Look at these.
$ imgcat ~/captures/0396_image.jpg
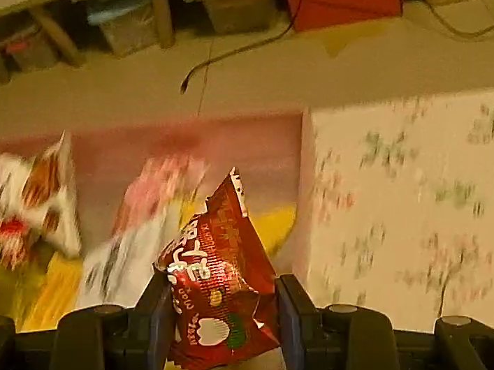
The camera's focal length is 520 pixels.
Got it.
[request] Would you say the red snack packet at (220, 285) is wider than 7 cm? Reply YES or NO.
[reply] NO
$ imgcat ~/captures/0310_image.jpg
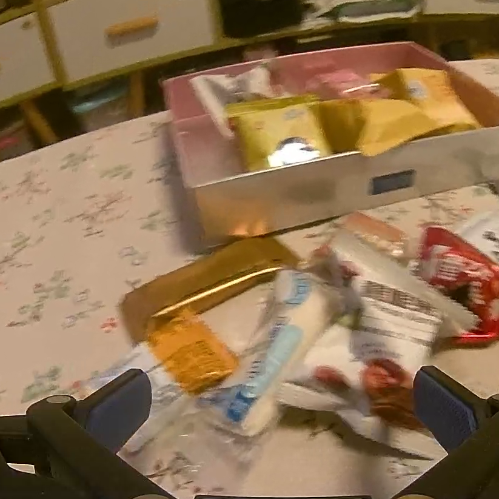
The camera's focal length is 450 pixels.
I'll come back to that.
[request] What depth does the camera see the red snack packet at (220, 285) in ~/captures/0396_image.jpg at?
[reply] 13.5 cm
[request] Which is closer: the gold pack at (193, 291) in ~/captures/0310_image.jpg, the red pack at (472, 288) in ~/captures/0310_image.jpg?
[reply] the red pack
